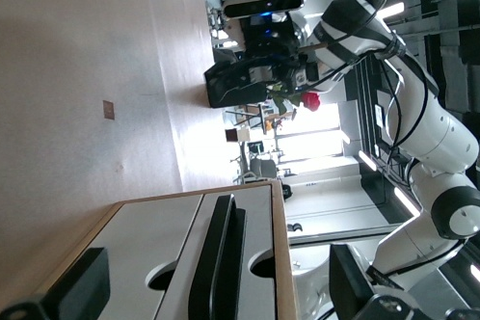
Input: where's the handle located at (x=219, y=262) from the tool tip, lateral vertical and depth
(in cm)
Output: Roughly 0.7 cm to the left, 4.4 cm down and 7.9 cm forward.
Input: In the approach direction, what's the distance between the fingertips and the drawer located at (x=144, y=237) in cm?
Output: 18.7 cm or so.
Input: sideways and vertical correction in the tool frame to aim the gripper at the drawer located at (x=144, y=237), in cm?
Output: To center the drawer located at (x=144, y=237) on the tool axis, the gripper moves 8.7 cm to the left and 7.5 cm down.
